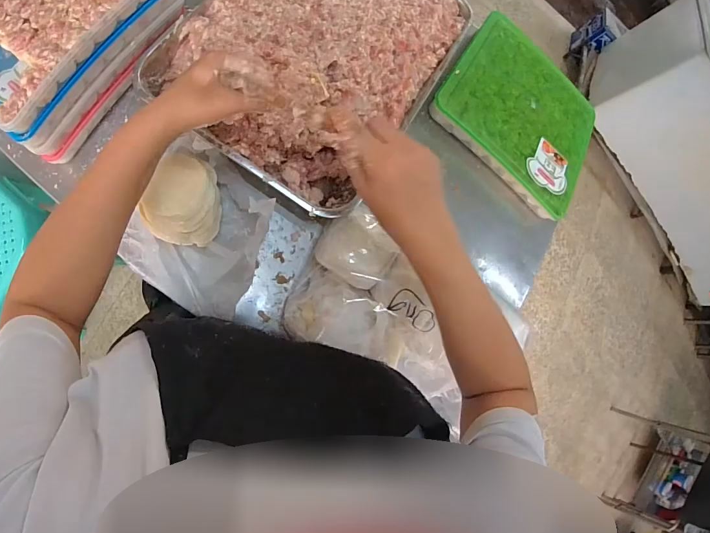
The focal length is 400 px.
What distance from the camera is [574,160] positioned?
25.07 inches

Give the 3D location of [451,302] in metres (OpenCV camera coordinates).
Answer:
(0.086, 0.032, 0.345)

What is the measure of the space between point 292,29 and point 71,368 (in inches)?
18.55

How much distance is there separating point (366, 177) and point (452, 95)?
1.107 feet

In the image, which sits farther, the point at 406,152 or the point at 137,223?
the point at 137,223

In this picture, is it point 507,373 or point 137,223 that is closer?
point 507,373

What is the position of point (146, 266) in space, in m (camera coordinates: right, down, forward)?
(-0.265, 0.002, 0.458)

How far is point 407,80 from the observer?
499 millimetres

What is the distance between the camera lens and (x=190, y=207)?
0.42 metres

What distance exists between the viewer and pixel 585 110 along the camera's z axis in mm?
651

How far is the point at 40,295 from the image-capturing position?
0.785ft

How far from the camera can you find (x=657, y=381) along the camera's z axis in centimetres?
193.8

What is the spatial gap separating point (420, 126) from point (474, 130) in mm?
85

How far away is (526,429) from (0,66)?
0.70m

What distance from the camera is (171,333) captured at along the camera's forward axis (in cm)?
25.5

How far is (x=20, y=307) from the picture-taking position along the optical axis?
234mm

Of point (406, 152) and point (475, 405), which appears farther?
point (475, 405)

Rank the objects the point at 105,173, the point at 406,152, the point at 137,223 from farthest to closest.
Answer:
the point at 137,223 > the point at 406,152 > the point at 105,173

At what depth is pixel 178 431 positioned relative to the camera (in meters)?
0.19

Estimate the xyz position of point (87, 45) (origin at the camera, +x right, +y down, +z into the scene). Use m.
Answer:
(-0.284, -0.243, 0.311)

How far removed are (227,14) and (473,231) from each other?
47.1cm

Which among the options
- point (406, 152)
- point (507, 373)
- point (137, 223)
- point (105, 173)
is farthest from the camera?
point (137, 223)

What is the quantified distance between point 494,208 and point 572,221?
136.4 centimetres
